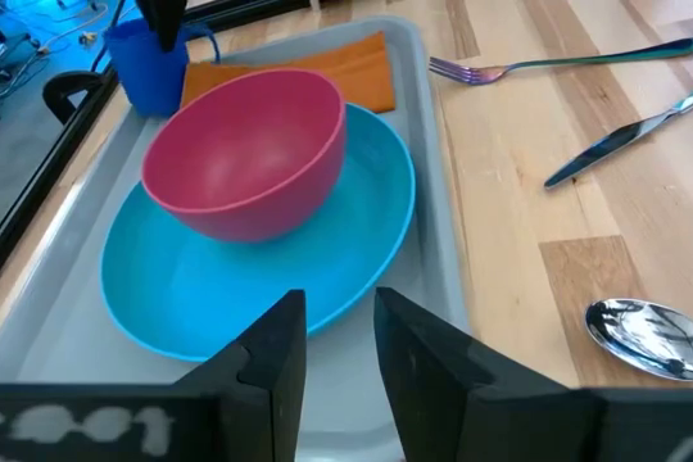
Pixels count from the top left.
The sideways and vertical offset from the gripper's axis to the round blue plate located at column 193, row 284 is 0.099 m to the left and 0.092 m down.
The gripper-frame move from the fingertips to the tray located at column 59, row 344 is 0.211 m to the left, 0.143 m down and 0.188 m forward.
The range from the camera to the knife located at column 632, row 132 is 0.293 m.
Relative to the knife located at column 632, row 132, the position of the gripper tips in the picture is lower.
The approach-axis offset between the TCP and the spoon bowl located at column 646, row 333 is 0.077 m.
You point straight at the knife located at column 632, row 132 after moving 0.221 m to the right and 0.024 m up.
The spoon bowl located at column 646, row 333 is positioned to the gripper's right.
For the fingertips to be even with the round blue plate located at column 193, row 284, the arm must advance 0.196 m.
